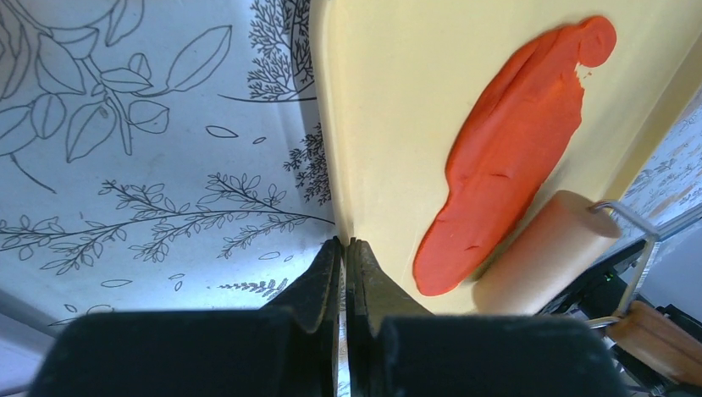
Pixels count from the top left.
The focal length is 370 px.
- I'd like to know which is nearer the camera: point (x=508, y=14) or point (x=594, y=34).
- Point (x=508, y=14), I think.
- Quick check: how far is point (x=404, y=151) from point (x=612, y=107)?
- 0.140 metres
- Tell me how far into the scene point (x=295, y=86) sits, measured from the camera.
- 0.102 metres or so.
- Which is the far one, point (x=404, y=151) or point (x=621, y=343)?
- Point (x=621, y=343) is the farther one.
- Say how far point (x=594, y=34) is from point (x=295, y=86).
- About 0.129 metres, straight-line.
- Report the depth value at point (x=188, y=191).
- Maybe 0.108 metres.
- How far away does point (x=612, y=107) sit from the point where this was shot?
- It's about 0.197 metres away.
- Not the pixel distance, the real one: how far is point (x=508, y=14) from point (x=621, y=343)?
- Just about 0.201 metres.
